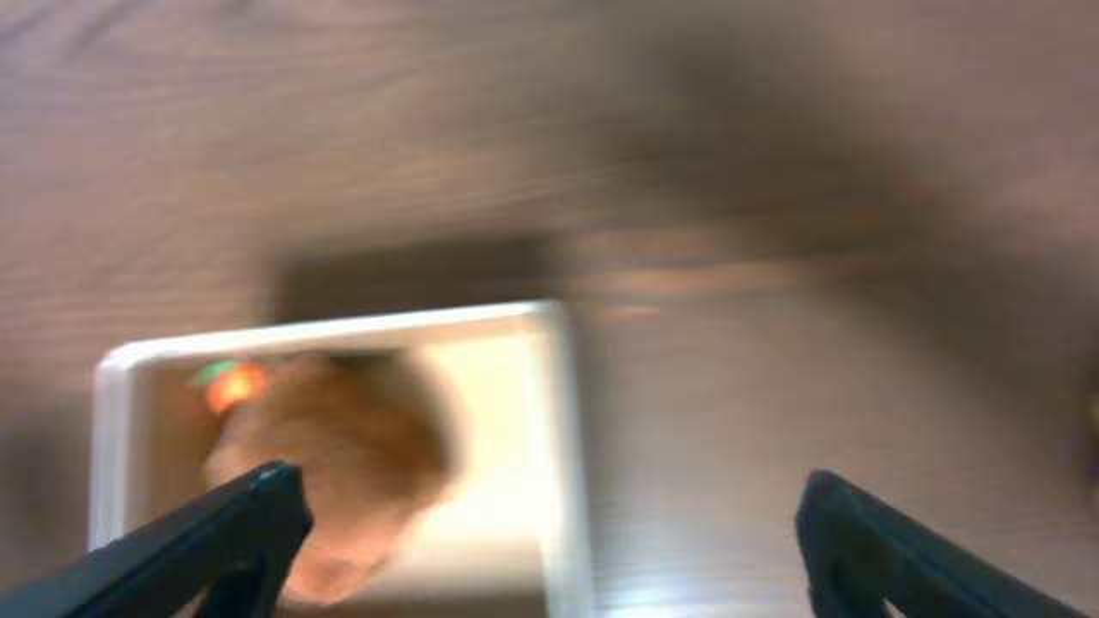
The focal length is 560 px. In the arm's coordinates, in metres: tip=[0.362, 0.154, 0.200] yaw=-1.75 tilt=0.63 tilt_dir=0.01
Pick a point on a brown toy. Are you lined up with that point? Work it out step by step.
Brown toy: pixel (315, 421)
Spot straight below the gripper: (599, 444)
Gap right in the image ≈ -0.121 m
Gap up in the image ≈ 0.012 m
Image right, in the arm's axes = (cos(yaw), sin(yaw)) = (cos(-1.75), sin(-1.75)) = (-0.178, -0.984)
Image up, in the arm's axes = (-sin(yaw), cos(yaw)) = (0.984, -0.178)
Move = gap right * image right + gap up * image up = -0.121 * (-0.178, -0.984) + 0.012 * (0.984, -0.178) = (0.033, 0.117) m
Target = tip + move = (0.362, 0.154) + (0.033, 0.117) = (0.395, 0.271) m
Distance to move = sqrt(0.033^2 + 0.117^2) = 0.122 m
Lined up (within 0.02 m)? 0.122 >= 0.02, so no
